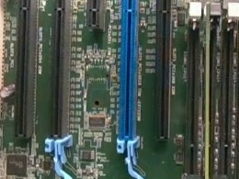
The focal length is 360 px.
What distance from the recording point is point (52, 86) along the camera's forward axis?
0.227m

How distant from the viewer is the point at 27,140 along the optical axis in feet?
0.780

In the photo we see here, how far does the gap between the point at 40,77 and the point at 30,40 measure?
0.023m

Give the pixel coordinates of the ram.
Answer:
(208, 101)

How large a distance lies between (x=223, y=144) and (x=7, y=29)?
0.488 ft

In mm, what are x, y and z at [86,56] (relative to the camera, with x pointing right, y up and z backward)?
(-20, 21, -228)

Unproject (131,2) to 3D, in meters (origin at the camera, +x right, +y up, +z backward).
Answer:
(0.007, 0.052, -0.214)

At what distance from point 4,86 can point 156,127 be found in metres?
0.095

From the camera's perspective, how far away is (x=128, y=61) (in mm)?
218

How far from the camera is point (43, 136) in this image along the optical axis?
9.31 inches

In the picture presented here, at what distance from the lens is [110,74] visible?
0.745ft

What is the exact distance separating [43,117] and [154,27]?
0.087 meters

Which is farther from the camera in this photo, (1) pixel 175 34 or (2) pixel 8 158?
(2) pixel 8 158

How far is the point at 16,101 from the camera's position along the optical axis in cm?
22.7

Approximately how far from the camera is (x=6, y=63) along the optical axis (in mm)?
236

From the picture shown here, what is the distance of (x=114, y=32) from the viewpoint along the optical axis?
0.736 feet

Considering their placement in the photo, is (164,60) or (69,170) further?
(69,170)
